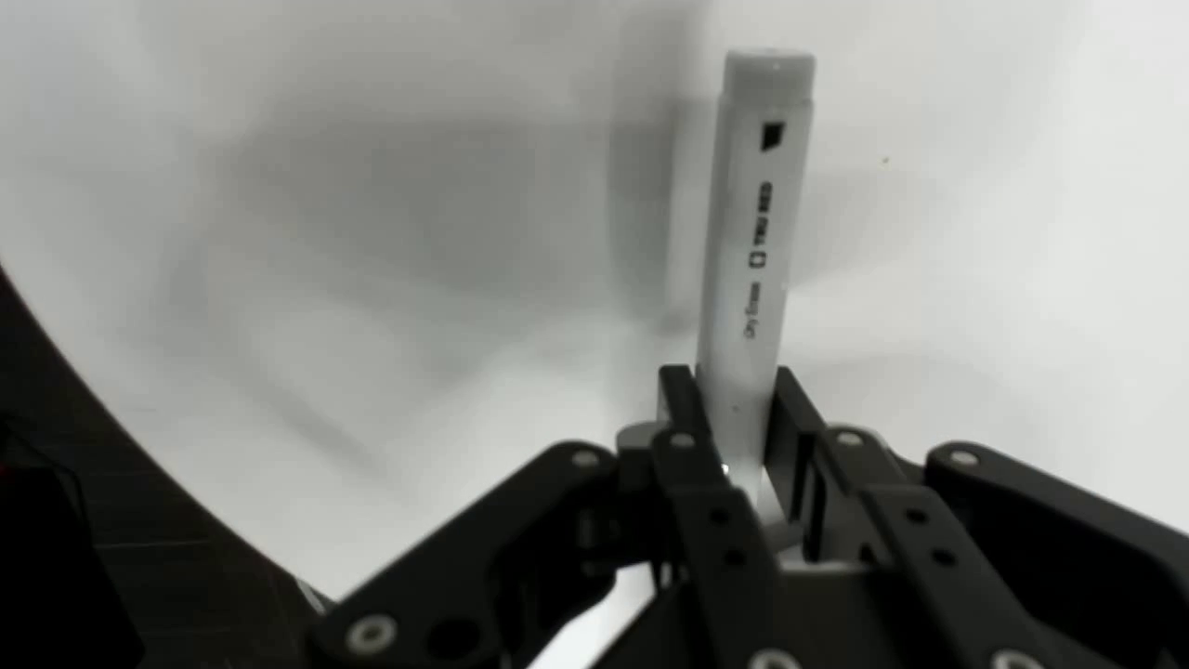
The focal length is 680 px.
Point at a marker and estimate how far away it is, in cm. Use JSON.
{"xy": [765, 103], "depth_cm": 12.7}
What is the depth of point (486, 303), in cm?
21.3
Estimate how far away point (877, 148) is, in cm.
19.8
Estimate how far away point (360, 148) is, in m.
0.187
